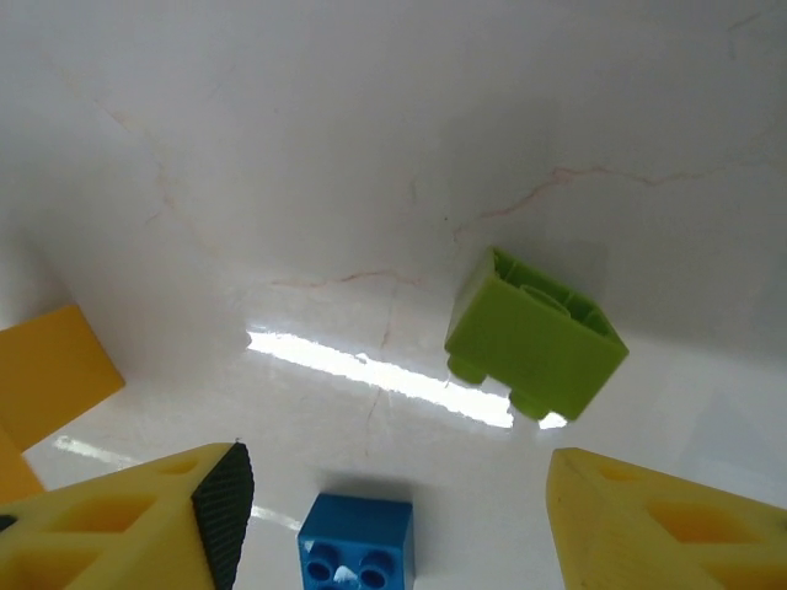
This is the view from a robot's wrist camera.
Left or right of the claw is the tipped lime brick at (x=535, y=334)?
Right
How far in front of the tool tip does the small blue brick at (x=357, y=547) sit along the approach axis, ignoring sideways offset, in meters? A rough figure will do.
0.02 m
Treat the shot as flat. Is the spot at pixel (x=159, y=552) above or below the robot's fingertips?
Below
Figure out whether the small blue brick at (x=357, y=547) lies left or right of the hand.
Left
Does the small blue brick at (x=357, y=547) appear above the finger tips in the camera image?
No
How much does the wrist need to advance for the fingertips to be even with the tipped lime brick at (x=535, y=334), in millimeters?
13 mm
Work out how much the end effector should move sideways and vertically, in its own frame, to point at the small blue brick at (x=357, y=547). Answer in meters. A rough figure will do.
Left 0.01 m / down 0.05 m
